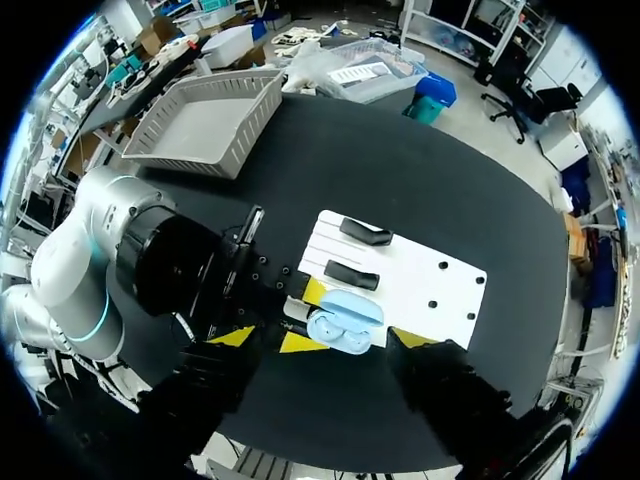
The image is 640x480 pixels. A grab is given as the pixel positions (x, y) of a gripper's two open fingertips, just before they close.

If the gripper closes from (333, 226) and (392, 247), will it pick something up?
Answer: Yes

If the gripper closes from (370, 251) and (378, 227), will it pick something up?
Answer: Yes

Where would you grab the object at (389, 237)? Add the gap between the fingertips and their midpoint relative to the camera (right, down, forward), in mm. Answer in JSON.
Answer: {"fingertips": [[358, 249], [368, 222]], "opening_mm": 43, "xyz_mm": [55, -21, 287]}

